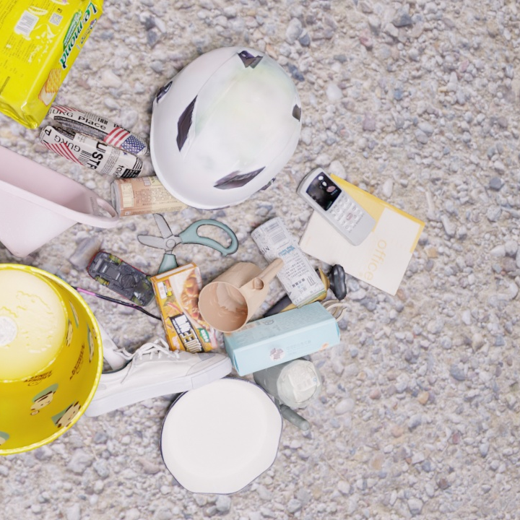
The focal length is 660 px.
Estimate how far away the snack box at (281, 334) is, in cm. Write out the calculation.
Edge pixels: (228, 355), (336, 320)
Actual size ~ 18.3 cm
Size in the image = sqrt((336 - 228)**2 + (355 - 320)**2) = 114 px
Depth = focal length * actual size / size in the image = 660 * 18.3 / 114 = 105.9 cm
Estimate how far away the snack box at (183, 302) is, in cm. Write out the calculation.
Edge pixels: (174, 268), (198, 352)
Actual size ~ 14.0 cm
Size in the image = sqrt((198 - 174)**2 + (352 - 268)**2) = 87 px
Depth = focal length * actual size / size in the image = 660 * 14.0 / 87 = 106.2 cm
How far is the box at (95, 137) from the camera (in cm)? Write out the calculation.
Edge pixels: (46, 120), (150, 167)
Actual size ~ 17.4 cm
Size in the image = sqrt((150 - 46)**2 + (167 - 120)**2) = 114 px
Depth = focal length * actual size / size in the image = 660 * 17.4 / 114 = 100.7 cm
